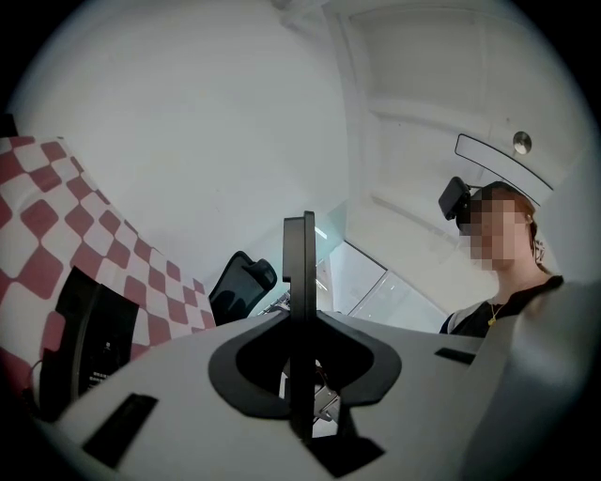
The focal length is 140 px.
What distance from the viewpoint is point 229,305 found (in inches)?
37.03

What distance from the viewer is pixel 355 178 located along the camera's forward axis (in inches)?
65.92

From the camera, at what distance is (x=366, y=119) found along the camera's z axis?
4.188 feet

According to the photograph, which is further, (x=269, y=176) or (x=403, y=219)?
(x=403, y=219)

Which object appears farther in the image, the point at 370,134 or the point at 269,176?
the point at 370,134

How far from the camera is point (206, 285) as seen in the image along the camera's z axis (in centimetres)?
115.1

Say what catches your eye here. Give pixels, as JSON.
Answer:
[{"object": "red-and-white checked cloth", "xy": [37, 226]}]

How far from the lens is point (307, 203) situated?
1.397 m

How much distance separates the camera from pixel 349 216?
210.5cm

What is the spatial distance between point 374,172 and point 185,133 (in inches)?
86.89

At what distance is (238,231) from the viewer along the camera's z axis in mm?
1108

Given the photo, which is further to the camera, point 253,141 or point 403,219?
point 403,219

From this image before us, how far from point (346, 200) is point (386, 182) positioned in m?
0.754

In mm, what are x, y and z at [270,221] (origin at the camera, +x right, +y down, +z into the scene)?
(-263, -207, 1250)

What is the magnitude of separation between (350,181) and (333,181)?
35.2 centimetres

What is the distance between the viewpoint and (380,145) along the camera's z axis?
1.546 m

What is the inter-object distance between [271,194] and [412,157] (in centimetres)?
177.9

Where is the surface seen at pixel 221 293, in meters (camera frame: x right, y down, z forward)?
(-0.540, 0.337, 0.872)
